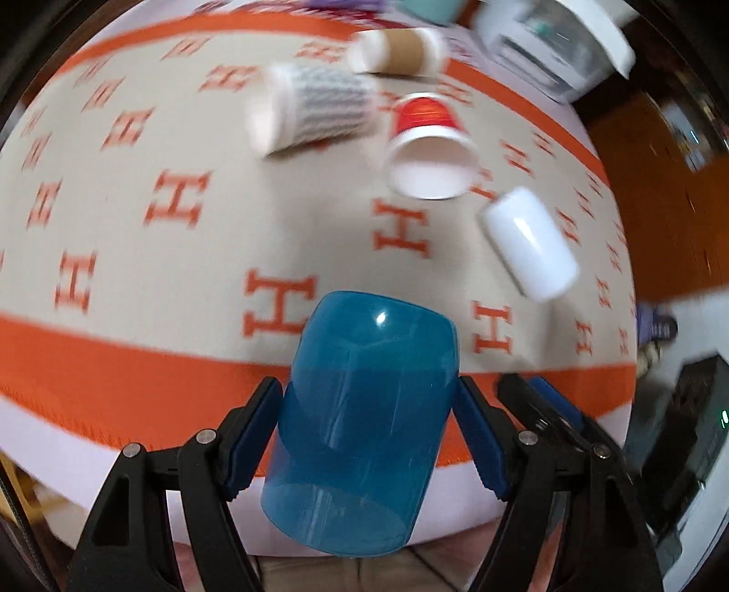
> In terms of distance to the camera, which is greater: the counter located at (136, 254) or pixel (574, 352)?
pixel (574, 352)
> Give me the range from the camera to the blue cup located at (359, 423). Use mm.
approximately 87 mm
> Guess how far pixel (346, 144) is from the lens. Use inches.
approximately 8.0 in
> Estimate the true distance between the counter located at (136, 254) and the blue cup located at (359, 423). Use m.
approximately 0.181 m
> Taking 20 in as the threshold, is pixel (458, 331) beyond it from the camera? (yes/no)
no
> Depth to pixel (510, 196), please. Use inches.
approximately 7.4 in
